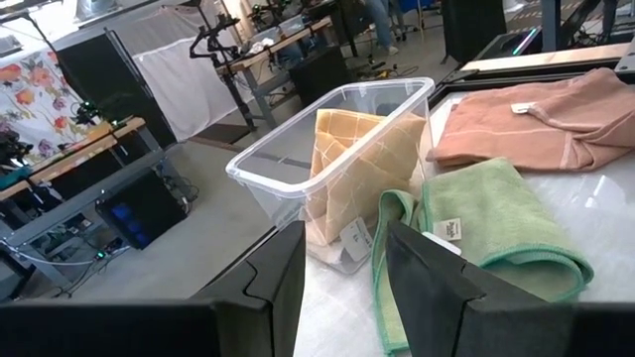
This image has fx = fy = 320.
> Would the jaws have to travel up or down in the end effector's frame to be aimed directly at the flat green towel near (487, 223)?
down
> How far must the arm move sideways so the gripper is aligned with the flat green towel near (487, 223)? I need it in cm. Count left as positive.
-16.2
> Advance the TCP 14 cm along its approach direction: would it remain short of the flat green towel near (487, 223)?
Yes
